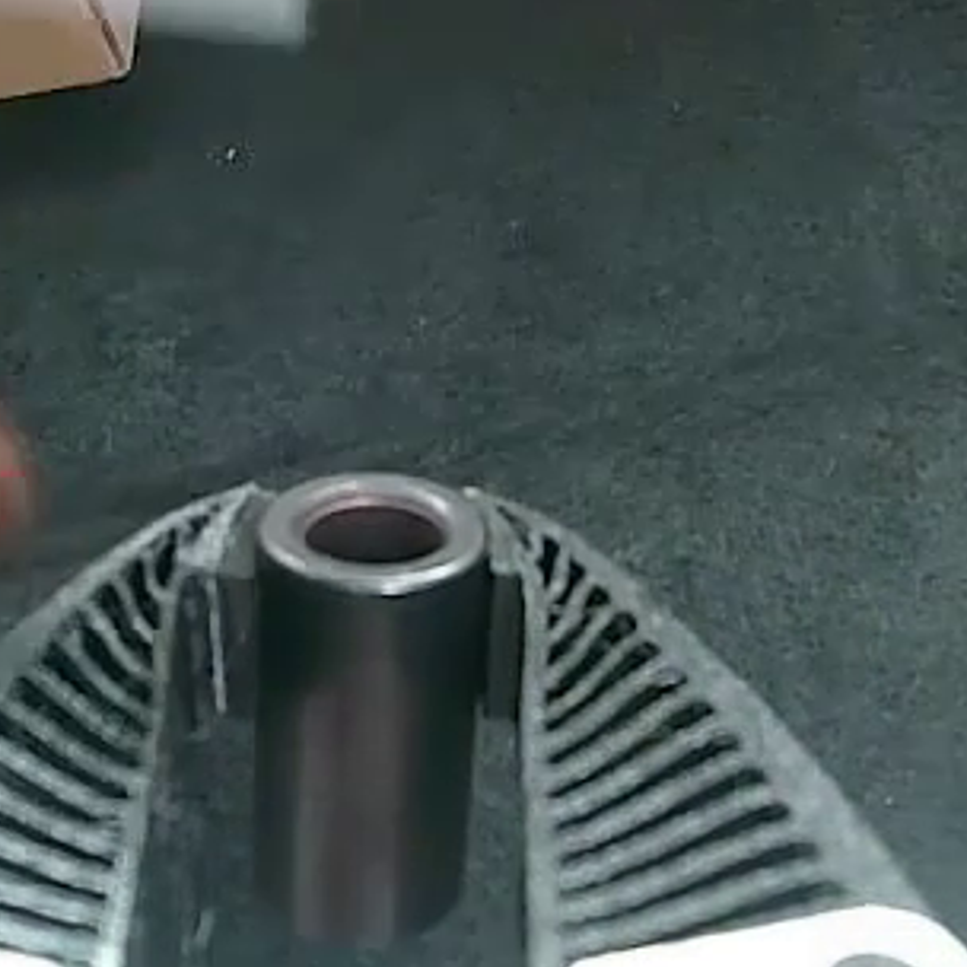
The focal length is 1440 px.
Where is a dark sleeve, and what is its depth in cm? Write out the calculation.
Location: (370, 688)
Opposite edges: (373, 475), (373, 946)
Size in pixels = 946 - 475 = 471 px
Actual size ≈ 4.2 cm
Distance from the camera = focal length * actual size / size in pixels = 1440 * 4.2 / 471 = 12.8 cm
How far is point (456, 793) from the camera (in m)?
0.13
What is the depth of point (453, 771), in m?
0.13
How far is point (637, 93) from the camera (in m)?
0.28
